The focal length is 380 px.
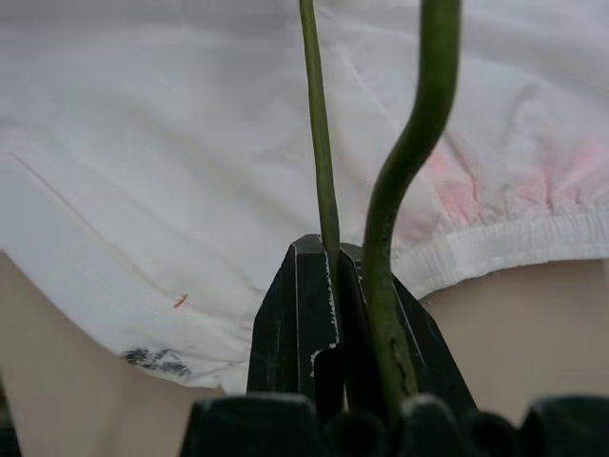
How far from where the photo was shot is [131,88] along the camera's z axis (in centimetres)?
24.0

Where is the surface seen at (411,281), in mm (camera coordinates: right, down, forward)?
(61, 29, 206)

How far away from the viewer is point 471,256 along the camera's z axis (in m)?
0.21

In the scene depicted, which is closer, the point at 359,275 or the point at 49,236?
the point at 359,275

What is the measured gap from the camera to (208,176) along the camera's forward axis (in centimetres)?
22.0

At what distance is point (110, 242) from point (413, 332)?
18.9 cm

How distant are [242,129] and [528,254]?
185 mm

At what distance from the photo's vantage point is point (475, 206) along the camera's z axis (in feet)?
0.73

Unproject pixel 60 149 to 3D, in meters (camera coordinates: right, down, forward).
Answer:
(-0.144, -0.048, 0.224)

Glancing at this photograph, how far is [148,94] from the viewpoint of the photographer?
0.24 metres

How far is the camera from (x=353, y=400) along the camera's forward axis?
2.46 inches

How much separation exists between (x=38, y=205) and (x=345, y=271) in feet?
0.69

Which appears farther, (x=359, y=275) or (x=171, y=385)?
(x=171, y=385)

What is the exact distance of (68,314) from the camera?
7.56 inches

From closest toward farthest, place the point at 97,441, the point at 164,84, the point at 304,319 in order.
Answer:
the point at 304,319 < the point at 97,441 < the point at 164,84

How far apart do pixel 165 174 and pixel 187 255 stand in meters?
0.05

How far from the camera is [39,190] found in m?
0.21

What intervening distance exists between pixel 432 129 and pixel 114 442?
0.20 meters

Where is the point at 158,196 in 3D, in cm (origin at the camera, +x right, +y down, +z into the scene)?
(-8.1, -1.8, 21.4)

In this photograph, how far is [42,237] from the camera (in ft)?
0.67

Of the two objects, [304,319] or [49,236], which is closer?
[304,319]

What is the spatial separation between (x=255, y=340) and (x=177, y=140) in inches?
7.56

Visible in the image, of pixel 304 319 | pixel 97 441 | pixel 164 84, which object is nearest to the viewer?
pixel 304 319
